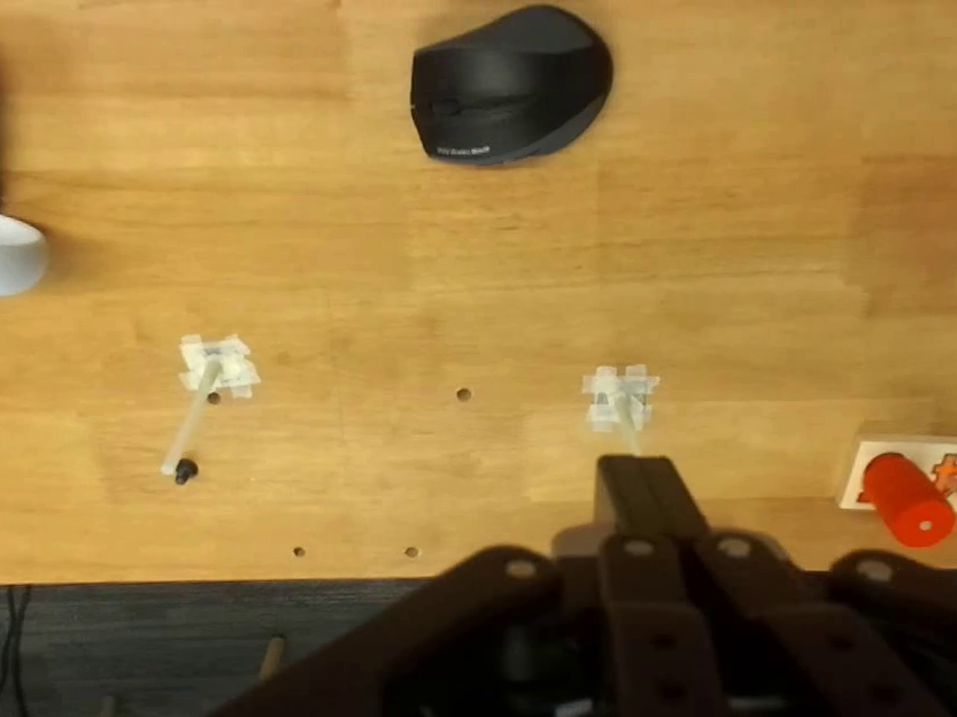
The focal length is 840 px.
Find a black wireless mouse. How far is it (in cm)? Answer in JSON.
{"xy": [512, 82], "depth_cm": 41.3}
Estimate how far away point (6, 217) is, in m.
0.477
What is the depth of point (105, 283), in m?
0.503
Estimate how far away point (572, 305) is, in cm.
50.8
